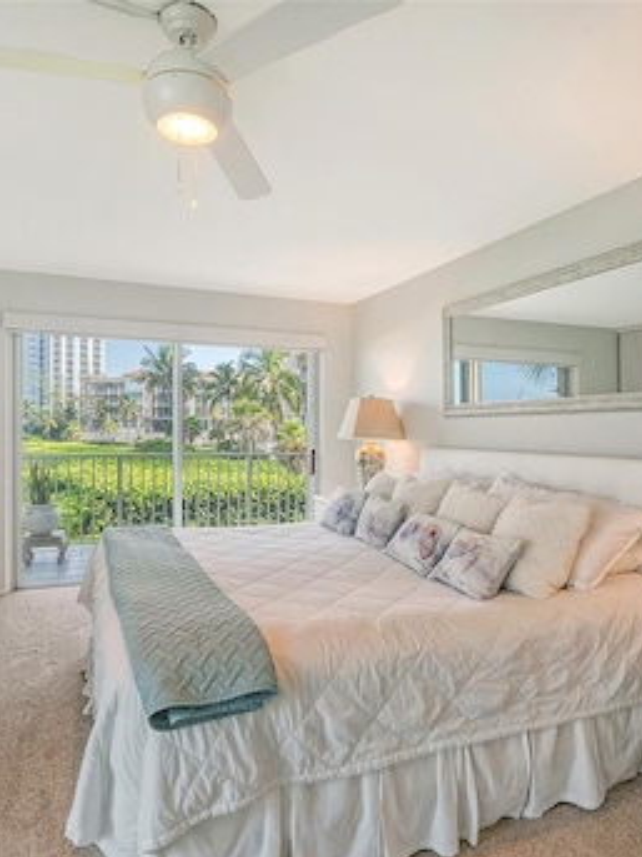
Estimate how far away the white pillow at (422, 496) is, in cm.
321.5
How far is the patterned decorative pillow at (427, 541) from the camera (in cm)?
261.7
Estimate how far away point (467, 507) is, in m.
2.814
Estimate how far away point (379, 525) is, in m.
3.082
